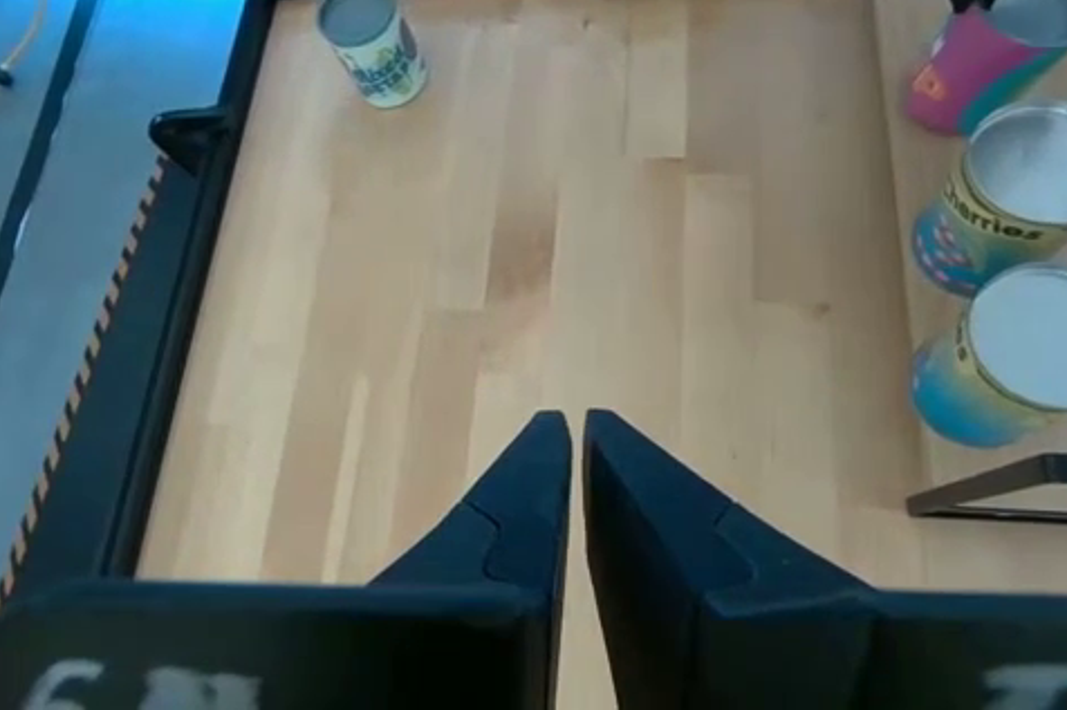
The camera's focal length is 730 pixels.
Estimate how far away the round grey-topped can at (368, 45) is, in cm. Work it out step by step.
Physical size ≈ 5.7 cm
Edges: (343, 62), (404, 21)
Apparent size = √((404 - 343)² + (62 - 21)²) = 73 px
Distance from the camera = focal length × physical size / apparent size = 730 × 5.7 / 73 = 57.0 cm
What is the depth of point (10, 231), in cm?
184.7
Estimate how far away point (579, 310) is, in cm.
51.8
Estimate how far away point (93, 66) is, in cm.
200.6
